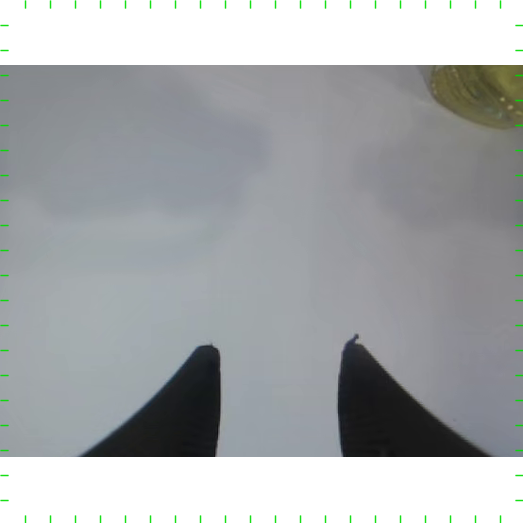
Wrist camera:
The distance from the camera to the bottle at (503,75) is 20.1 centimeters.
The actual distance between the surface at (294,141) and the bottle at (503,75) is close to 10.4 centimeters.
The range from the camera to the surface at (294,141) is 25.7 centimeters.
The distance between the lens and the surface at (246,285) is 26.9 centimeters.
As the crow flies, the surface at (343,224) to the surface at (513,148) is 10.5 centimeters.
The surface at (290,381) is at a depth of 27.8 centimeters.
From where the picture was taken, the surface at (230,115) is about 25.4 centimeters away.
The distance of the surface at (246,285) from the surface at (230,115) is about 9.5 centimeters.
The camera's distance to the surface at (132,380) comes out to 27.5 centimeters.
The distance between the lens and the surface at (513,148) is 26.1 centimeters.
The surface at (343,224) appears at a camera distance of 26.5 centimeters.
